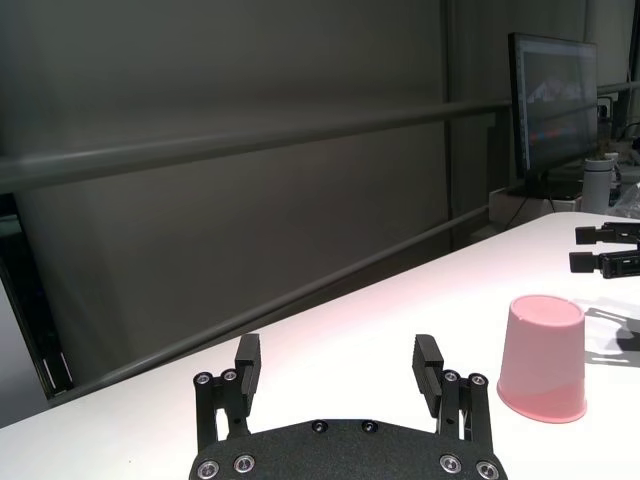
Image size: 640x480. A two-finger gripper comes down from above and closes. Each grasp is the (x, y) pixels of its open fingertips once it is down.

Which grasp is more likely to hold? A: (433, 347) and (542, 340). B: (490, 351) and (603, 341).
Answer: B

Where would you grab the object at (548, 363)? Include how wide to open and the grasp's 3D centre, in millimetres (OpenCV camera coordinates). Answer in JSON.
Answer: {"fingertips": [[492, 335], [600, 353]], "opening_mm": 76, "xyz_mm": [182, 84, 313]}

